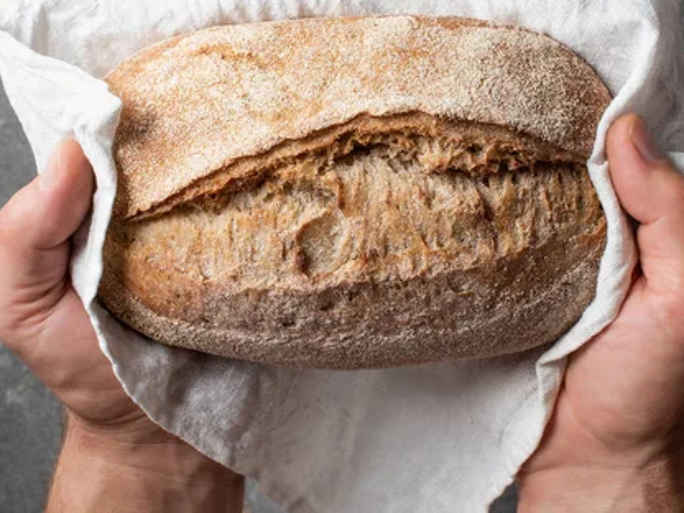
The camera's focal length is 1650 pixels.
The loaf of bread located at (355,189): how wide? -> Roughly 12.5 cm.
